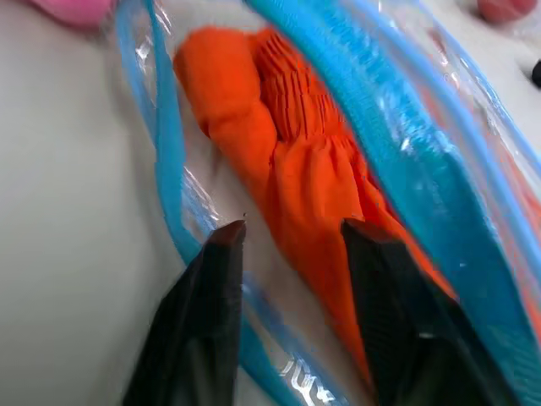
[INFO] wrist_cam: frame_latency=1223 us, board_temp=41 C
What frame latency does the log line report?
1223 us
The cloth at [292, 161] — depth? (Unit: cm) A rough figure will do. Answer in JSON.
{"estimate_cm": 11}
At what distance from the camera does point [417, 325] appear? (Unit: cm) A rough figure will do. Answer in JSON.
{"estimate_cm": 6}
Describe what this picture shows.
Two dark gripper fingers reach toward a clear plastic pouch with blue trim that has gathered orange fabric in it, on a pale surface.
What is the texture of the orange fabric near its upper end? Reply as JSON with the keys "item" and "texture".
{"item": "orange fabric", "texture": "gathered into narrow ruffled folds"}
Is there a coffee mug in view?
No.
